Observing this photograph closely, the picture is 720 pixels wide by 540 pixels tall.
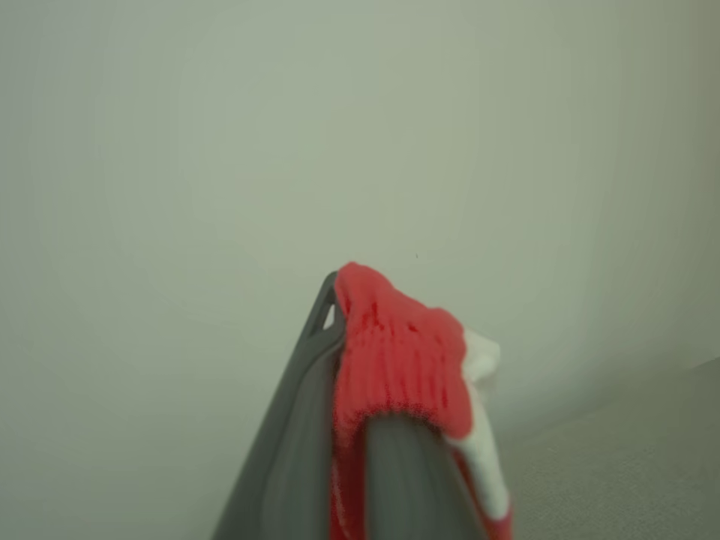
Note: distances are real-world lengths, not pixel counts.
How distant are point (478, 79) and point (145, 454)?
30.60 inches

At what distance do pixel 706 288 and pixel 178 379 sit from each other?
111.7 centimetres

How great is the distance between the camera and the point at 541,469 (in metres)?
0.492

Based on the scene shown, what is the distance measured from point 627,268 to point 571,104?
0.395 metres

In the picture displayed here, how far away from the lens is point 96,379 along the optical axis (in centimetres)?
50.9

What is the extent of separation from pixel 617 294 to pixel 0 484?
1160mm

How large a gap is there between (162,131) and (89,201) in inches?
5.21

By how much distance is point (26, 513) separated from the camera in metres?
0.511

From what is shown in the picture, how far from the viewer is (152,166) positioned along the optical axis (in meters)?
0.468

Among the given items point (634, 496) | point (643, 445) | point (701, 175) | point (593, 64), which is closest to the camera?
point (634, 496)

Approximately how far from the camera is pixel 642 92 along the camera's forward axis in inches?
25.79

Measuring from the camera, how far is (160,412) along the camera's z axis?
55.5 centimetres

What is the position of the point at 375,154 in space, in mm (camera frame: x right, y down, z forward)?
(23, -176, 574)

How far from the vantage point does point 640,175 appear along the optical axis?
73.9 centimetres

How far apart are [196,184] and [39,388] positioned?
36.6 cm

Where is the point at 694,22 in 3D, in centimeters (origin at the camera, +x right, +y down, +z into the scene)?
(56.4, -41.8, 63.8)

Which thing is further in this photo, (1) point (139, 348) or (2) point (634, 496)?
(1) point (139, 348)

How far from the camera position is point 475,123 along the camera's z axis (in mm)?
608

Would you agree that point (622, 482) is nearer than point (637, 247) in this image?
Yes

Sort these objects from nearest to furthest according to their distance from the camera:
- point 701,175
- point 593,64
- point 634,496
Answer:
point 634,496, point 593,64, point 701,175

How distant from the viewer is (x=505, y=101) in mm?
611

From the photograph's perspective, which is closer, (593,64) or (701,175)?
(593,64)

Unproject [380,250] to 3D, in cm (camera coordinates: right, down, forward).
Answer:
(3.3, -3.1, 62.0)
